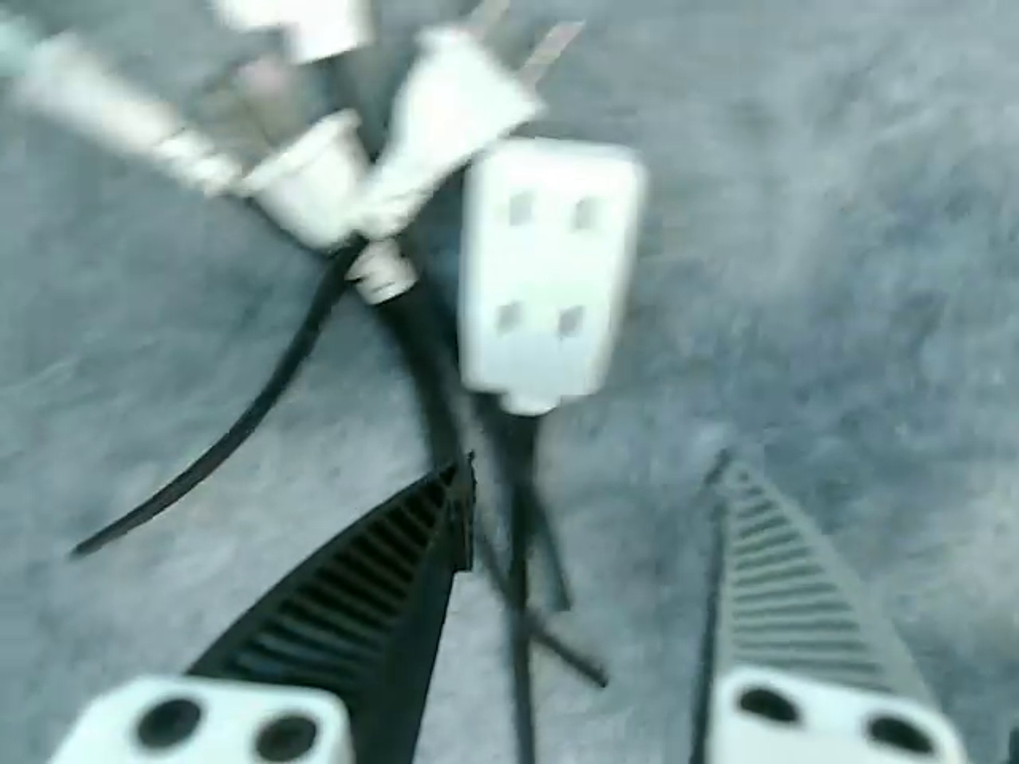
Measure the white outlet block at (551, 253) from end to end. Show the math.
Physical span ≈ 6.3 cm
Opposite edges: (541, 413), (559, 141)
Span in the image = √((559 − 541)² + (413 − 141)²) = 273 px
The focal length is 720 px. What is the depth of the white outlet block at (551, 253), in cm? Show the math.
Distance = focal length × physical span ÷ span in the image = 720 × 6.3 ÷ 273 = 16.6 cm
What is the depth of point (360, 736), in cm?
7.8
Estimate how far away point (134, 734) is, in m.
0.071
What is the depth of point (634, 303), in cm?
16.9
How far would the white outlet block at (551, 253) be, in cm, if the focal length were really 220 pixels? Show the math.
Distance = focal length × physical span ÷ span in the image = 220 × 6.3 ÷ 273 = 5.1 cm
